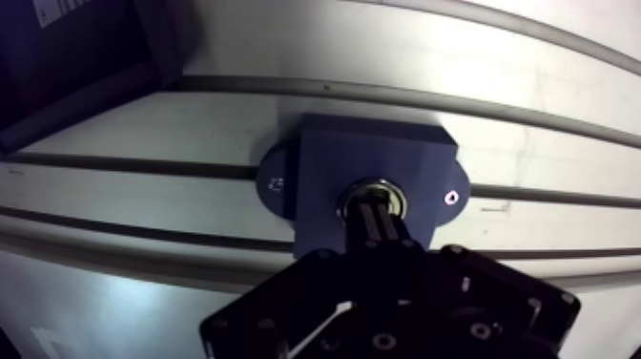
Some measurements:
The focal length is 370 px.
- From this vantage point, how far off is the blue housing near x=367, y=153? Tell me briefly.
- Looks like 6.6 inches.
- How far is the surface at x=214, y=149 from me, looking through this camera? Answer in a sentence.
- It's about 7.6 inches away.
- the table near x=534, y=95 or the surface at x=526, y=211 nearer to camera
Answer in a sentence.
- I'd say the table near x=534, y=95.
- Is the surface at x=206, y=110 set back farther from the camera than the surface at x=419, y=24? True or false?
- true
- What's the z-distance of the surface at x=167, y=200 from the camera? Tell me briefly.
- 8.3 inches.
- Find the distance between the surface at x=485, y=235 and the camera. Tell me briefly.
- Roughly 8.6 inches from the viewpoint.
